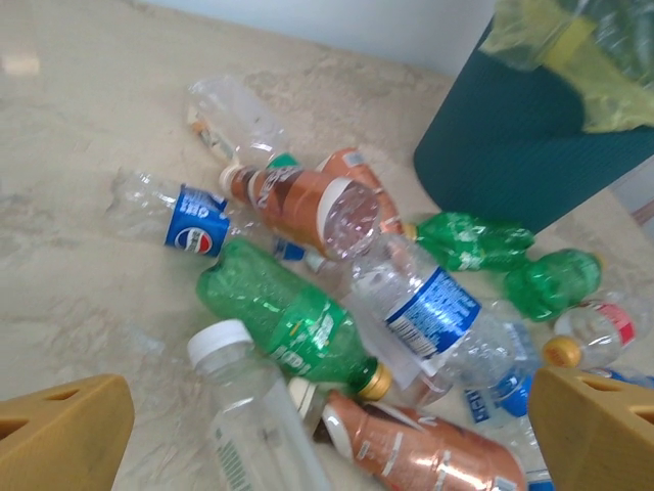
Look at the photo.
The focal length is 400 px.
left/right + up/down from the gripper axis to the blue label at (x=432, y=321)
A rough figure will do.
Right: 72 mm, then down: 93 mm.
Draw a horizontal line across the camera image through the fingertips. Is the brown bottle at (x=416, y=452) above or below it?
Below.
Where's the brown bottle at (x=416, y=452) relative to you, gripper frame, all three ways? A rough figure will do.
Right: 57 mm, then down: 154 mm, then forward: 96 mm.
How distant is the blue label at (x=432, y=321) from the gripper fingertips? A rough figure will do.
About 190 mm.
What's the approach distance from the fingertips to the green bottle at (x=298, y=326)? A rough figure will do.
About 148 mm.
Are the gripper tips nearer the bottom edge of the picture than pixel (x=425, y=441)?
No.
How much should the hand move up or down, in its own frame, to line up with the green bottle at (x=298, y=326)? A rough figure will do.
Down: 97 mm.
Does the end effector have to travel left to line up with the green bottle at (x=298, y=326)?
Yes.
